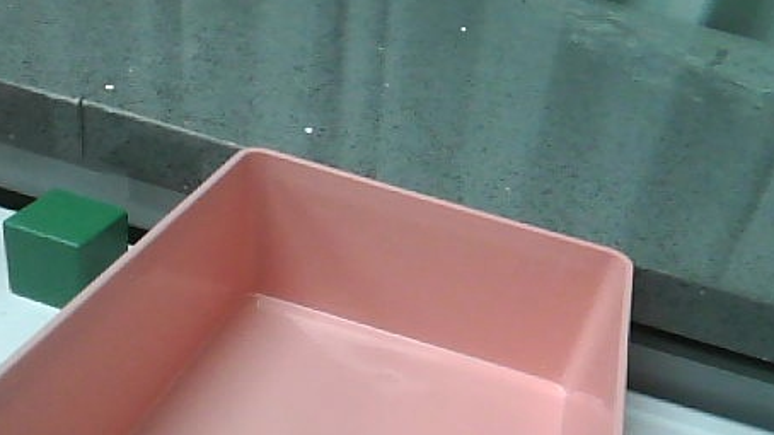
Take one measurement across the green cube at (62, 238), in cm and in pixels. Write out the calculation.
True span ≈ 7.0 cm
Edge pixels: (11, 284), (102, 204)
Span in the image = sqrt((102 - 11)^2 + (284 - 204)^2) = 121 px
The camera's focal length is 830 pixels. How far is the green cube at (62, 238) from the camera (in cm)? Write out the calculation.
Distance = focal length * true span / span in the image = 830 * 7.0 / 121 = 48.0 cm
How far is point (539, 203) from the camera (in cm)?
54.2
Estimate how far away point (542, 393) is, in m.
0.526
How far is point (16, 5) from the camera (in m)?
0.621
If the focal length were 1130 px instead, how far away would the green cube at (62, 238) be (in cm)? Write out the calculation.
Distance = focal length * true span / span in the image = 1130 * 7.0 / 121 = 65.4 cm
